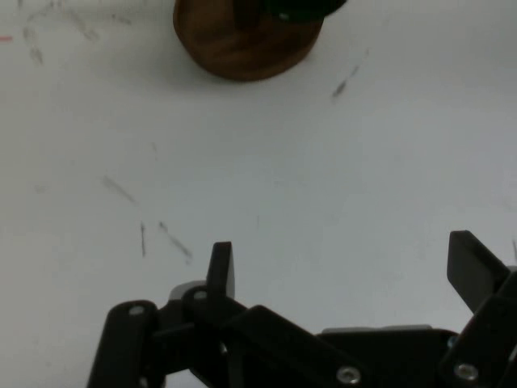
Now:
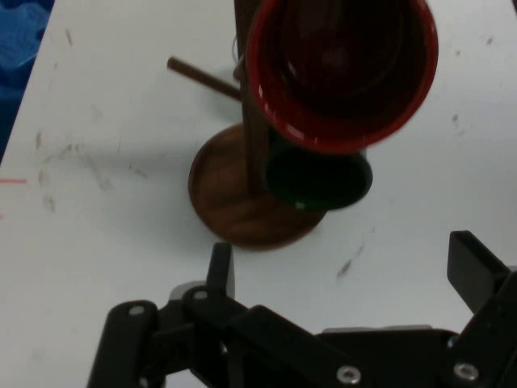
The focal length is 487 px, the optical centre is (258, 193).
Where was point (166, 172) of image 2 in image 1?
[150, 17]
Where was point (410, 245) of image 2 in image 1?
[406, 61]
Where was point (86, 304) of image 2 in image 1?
[82, 141]
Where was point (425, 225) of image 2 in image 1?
[420, 41]
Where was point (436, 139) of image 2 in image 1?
out of view
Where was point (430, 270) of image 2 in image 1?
[427, 82]
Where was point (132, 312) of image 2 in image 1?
on the gripper
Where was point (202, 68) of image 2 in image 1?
out of view
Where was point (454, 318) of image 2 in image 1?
[452, 122]
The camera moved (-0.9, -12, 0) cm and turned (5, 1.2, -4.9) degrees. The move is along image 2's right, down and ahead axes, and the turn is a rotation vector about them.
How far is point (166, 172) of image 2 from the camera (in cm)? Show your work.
Match in image 1: (150, 17)
Lens distortion: small
Without the rotation = (150, 17) rotated by (-5, -1.2, 4.9) degrees = (156, 54)
Shift in y = 54 - 172 = -118 px
Pixels from centre = 54 - 193 = -139 px
Depth = (focal length * move down - pixels from centre * move ahead) / shift = (487 * (-12) - (-139) * 0) / (-118) = (-5844 - 0) / (-118) = -5844 / (-118) = 49.5 cm
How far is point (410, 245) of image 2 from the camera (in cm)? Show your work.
Match in image 1: (406, 61)
Lens distortion: small
Without the rotation = (406, 61) rotated by (-5, -1.2, 4.9) degrees = (401, 119)
Shift in y = 119 - 245 = -126 px
Pixels from centre = 119 - 193 = -74 px
Depth = (focal length * move down - pixels from centre * move ahead) / shift = (487 * (-12) - (-74) * 0) / (-126) = (-5844 - 0) / (-126) = -5844 / (-126) = 46.4 cm
